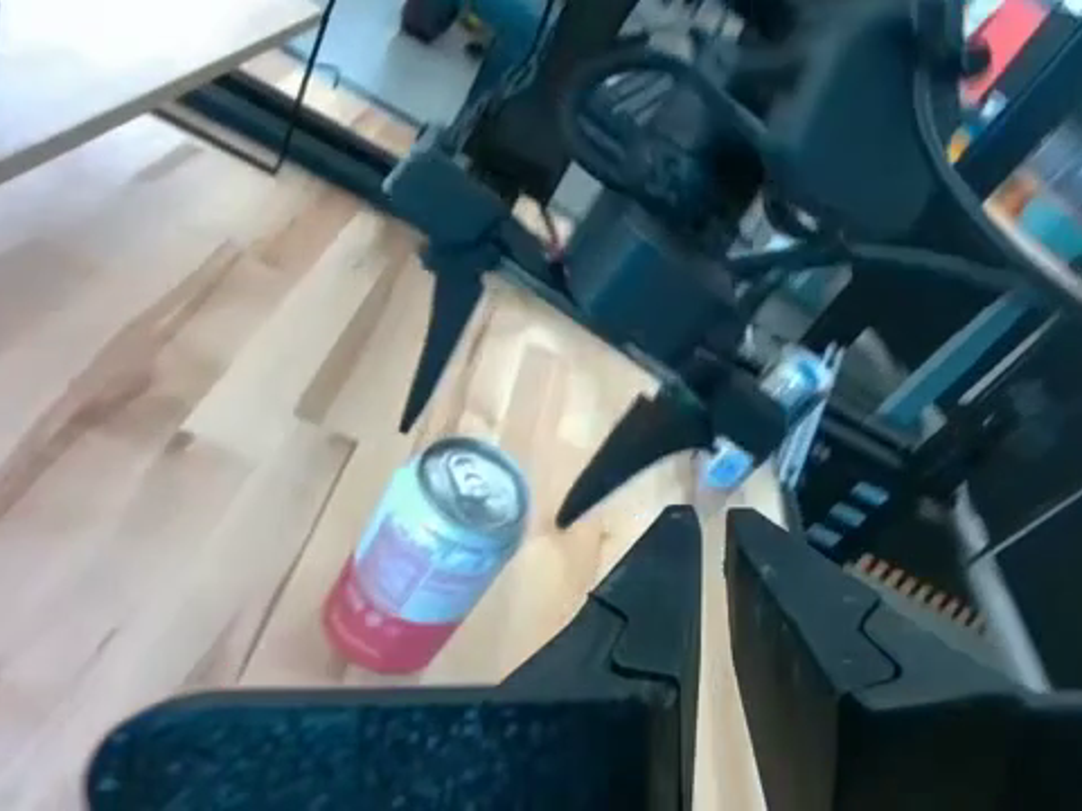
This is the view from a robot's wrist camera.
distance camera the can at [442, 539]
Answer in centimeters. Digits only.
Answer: 30.6
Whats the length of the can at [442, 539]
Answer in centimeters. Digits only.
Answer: 12.7
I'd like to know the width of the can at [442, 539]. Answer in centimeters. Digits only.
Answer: 5.9
